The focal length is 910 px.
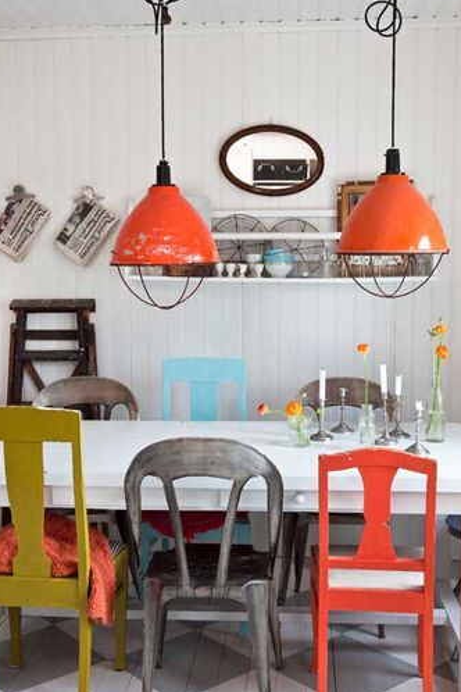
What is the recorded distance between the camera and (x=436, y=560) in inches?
162

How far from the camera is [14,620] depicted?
3293mm

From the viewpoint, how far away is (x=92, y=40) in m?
4.42

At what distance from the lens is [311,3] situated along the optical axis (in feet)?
13.3

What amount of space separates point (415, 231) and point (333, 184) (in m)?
1.49

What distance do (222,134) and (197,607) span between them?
231 centimetres

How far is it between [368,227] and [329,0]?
151cm

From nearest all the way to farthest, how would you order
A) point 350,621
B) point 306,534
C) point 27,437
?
point 27,437 → point 350,621 → point 306,534

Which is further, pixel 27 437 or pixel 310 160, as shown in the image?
pixel 310 160

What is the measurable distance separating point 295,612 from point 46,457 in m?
1.06

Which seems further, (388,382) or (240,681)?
(388,382)

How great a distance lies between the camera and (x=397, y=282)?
439cm

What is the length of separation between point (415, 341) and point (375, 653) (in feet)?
5.29

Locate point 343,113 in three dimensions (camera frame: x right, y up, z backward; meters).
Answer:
(0.55, 1.12, -4.37)

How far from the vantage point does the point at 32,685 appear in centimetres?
316

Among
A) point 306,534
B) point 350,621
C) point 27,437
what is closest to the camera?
point 27,437

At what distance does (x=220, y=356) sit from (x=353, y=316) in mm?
689

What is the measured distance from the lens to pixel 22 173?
4507 millimetres

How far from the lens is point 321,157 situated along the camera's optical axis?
436 cm

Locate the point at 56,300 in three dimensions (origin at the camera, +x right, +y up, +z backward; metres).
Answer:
(-0.87, 0.22, -4.50)

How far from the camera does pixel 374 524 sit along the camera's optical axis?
108 inches

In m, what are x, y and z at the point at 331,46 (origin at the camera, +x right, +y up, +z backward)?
(0.48, 1.44, -4.34)

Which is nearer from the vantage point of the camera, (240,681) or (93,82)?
(240,681)
